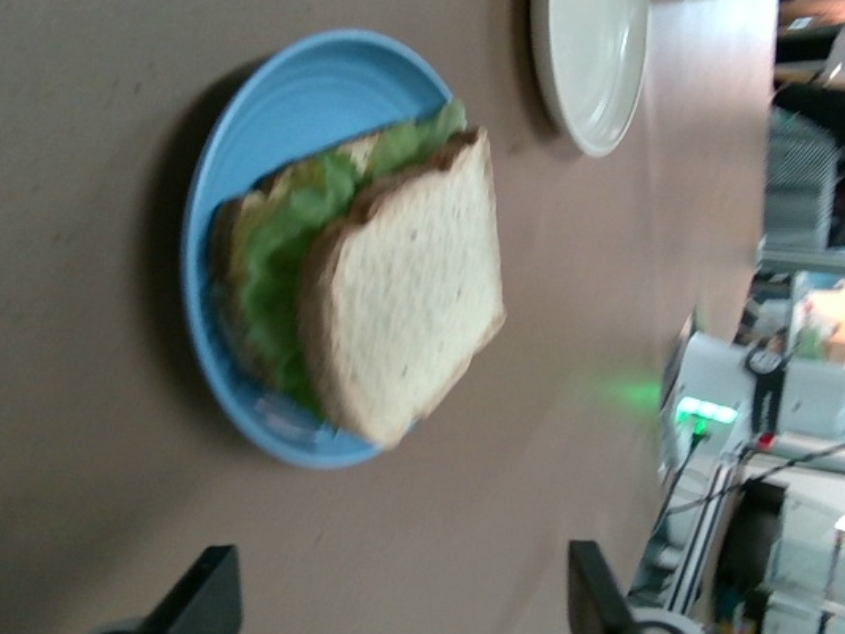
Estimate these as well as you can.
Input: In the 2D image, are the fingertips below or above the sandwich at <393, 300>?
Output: Below
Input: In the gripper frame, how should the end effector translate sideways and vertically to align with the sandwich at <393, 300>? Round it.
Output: 1 centimeter to the left, then 7 centimeters up
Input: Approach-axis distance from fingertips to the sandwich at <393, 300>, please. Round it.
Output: 10 centimeters
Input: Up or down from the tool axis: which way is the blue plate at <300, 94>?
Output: Up
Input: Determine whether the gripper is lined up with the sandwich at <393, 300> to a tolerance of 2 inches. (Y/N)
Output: N
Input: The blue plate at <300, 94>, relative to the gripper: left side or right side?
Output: Left
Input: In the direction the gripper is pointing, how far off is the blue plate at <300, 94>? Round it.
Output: 12 centimeters
